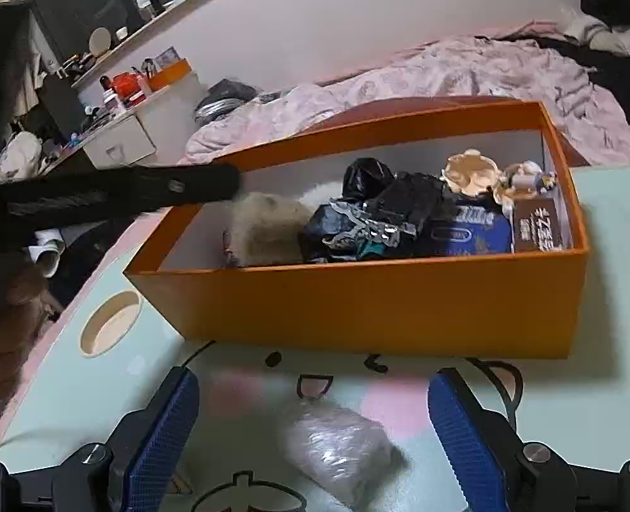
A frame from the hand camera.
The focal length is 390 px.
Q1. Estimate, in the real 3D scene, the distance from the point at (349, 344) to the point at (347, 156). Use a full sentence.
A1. A string stretched from the point at (349, 344) to the point at (347, 156) would measure 129mm.

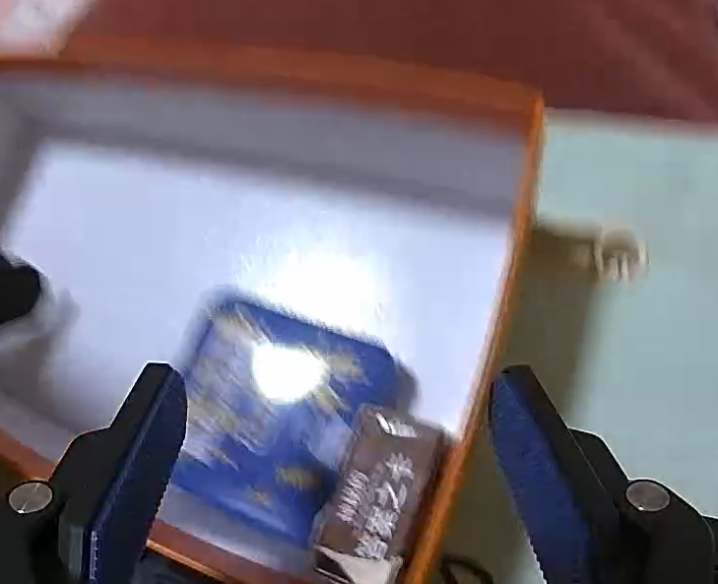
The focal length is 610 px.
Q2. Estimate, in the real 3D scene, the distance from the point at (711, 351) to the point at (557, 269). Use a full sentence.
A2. A string stretched from the point at (711, 351) to the point at (557, 269) would measure 56mm.

